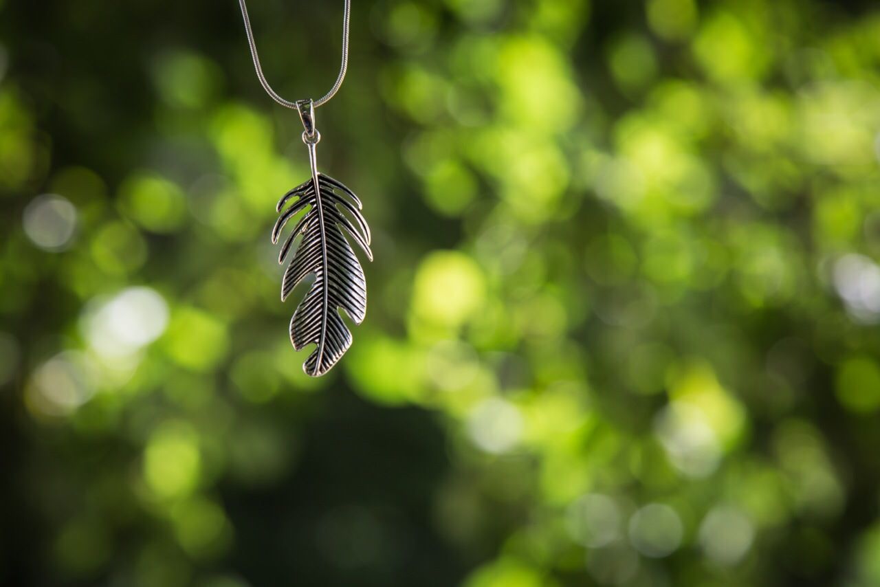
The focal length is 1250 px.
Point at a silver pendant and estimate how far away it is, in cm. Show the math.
Position in the image: (322, 258)
Edges: (309, 100), (327, 369)
Size in the image = √((327 - 309)² + (369 - 100)²) = 270 px
Actual size ≈ 4.5 cm
Distance from the camera = focal length × actual size / size in the image = 1250 × 4.5 / 270 = 20.8 cm
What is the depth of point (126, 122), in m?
0.309
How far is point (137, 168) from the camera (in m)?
0.312
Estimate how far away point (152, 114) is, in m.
0.309
